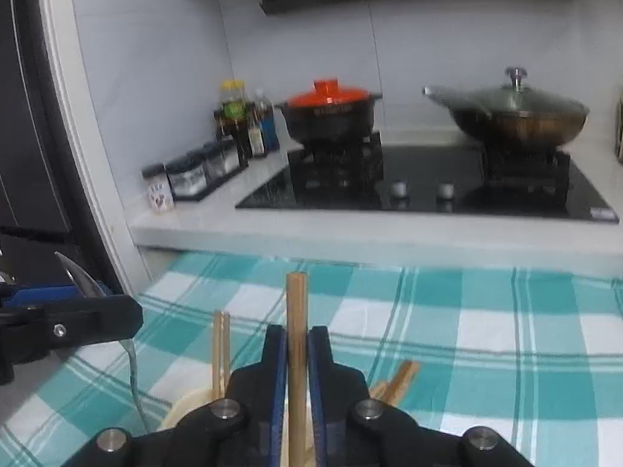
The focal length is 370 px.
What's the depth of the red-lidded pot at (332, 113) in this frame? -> 723 mm
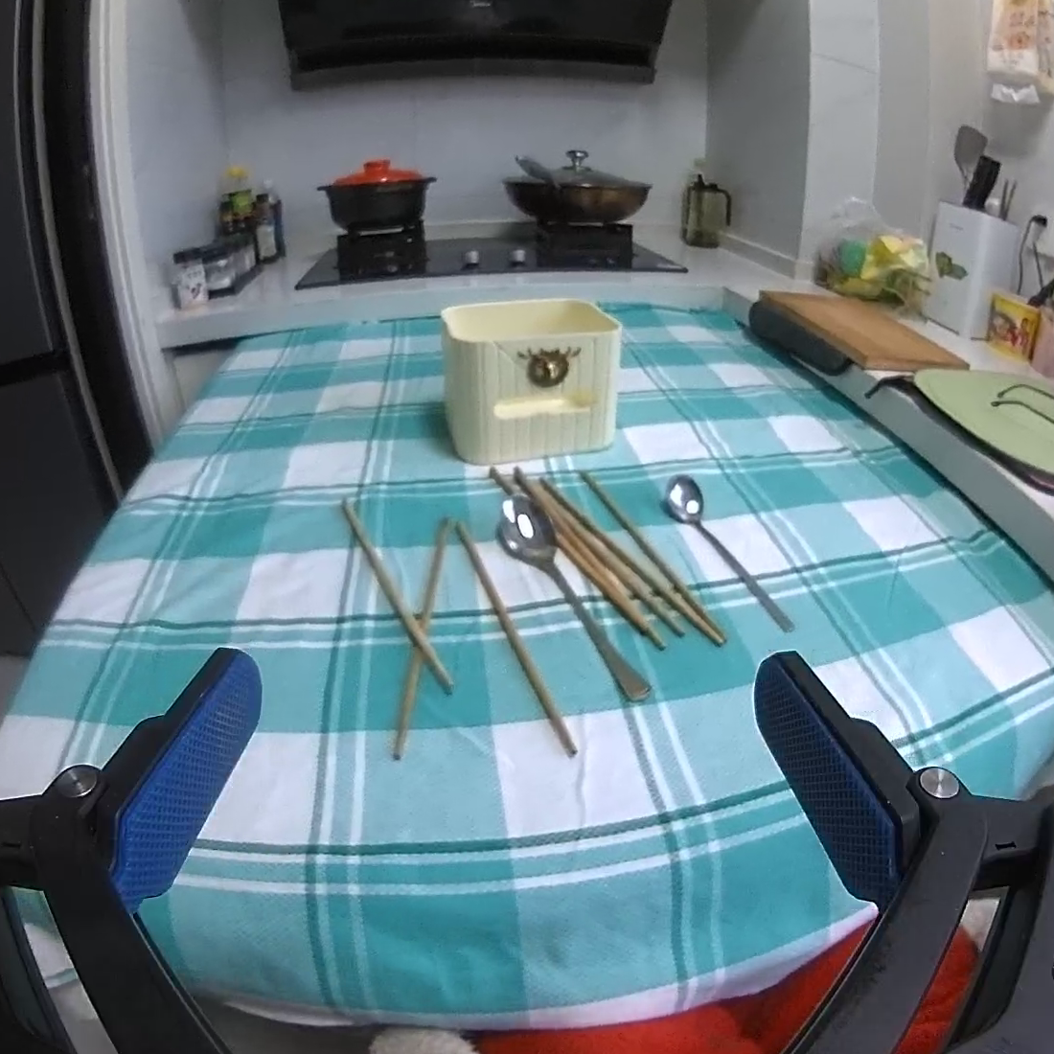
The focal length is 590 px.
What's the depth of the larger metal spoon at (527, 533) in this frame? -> 439 mm
